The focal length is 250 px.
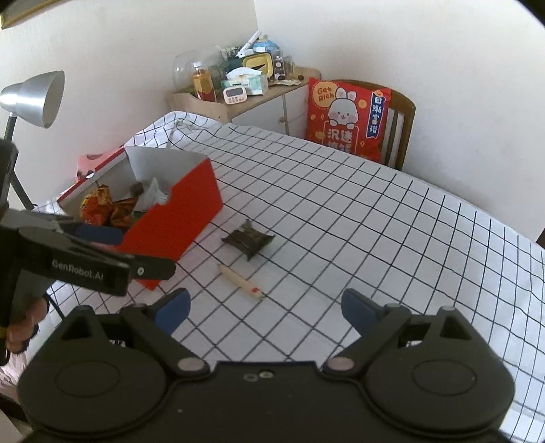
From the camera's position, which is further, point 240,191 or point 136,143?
point 136,143

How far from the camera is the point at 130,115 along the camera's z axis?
761mm

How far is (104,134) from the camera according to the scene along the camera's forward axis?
28.13 inches

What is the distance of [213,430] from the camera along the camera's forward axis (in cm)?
3.7

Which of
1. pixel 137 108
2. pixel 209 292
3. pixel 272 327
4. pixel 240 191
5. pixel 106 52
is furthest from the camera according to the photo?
pixel 137 108

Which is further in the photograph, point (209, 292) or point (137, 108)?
point (137, 108)

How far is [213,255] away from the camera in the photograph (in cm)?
38.4

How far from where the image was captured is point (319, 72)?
0.992m

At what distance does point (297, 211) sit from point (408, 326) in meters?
0.360

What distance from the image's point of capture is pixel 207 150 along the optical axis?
0.628m

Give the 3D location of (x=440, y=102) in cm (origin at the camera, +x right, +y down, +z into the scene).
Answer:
(68.8, -52.1, 73.1)

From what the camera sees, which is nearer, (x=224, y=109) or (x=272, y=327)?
(x=272, y=327)

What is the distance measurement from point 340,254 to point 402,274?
9.6cm

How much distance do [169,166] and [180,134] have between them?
288 mm

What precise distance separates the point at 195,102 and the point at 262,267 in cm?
67.9

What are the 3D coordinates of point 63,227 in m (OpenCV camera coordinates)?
(-0.189, -0.005, 0.178)

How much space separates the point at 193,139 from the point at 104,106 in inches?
15.47

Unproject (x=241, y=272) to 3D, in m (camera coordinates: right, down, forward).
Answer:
(-0.037, 0.055, 0.356)

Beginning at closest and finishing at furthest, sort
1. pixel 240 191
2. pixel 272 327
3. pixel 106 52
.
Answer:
pixel 272 327, pixel 240 191, pixel 106 52

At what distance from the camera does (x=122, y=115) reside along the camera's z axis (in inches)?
29.02

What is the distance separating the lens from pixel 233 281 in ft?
1.136

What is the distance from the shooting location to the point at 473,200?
866 mm
